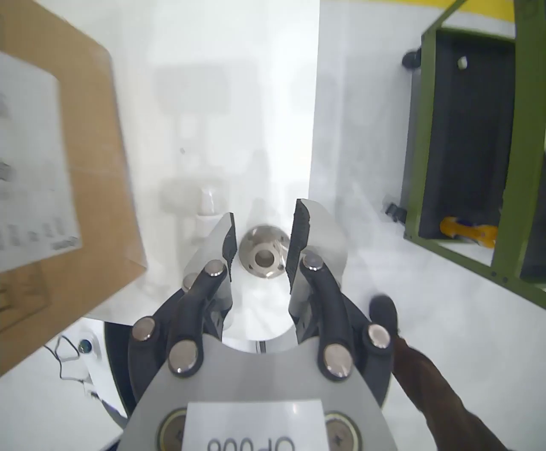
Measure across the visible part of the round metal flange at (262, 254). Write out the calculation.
Actual span ~ 5.2 cm
Endpoints: (259, 276), (267, 225)
Apparent span = sqrt((267 - 259)**2 + (276 - 225)**2) = 52 px
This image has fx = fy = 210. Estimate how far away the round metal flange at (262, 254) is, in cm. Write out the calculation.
Distance from the camera = focal length * actual span / apparent span = 210 * 5.2 / 52 = 21.0 cm
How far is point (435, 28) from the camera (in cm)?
53.2
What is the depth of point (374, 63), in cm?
70.9
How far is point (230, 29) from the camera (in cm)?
18.0
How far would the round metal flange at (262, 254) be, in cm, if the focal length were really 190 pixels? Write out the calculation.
Distance from the camera = focal length * actual span / apparent span = 190 * 5.2 / 52 = 19.0 cm
